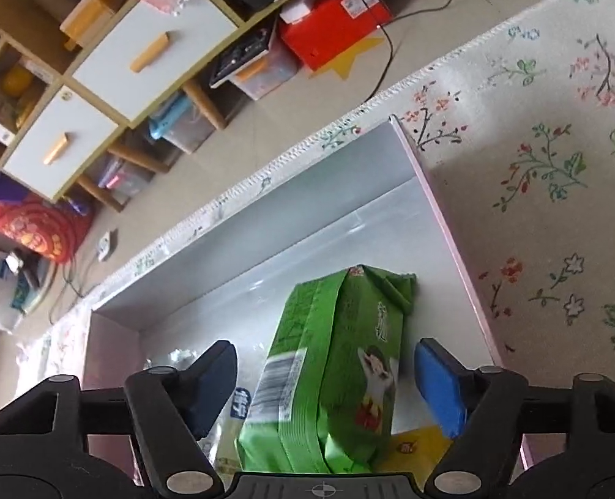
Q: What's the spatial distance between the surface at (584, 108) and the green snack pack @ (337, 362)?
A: 17.3cm.
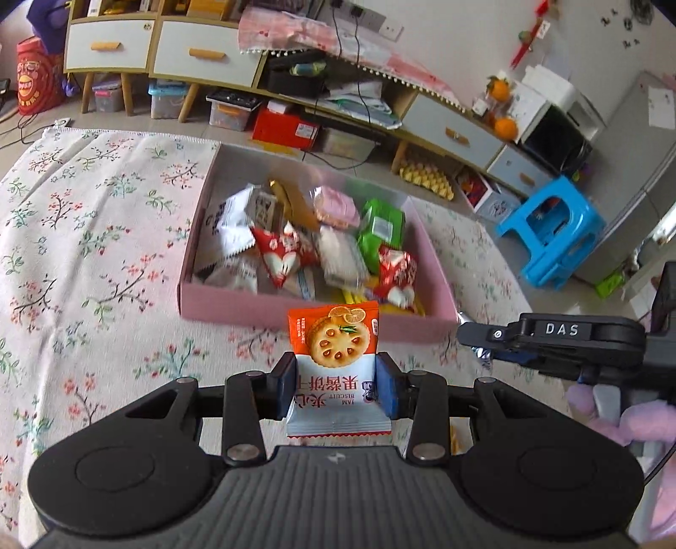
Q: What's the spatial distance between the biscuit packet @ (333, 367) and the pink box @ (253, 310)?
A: 10.8cm.
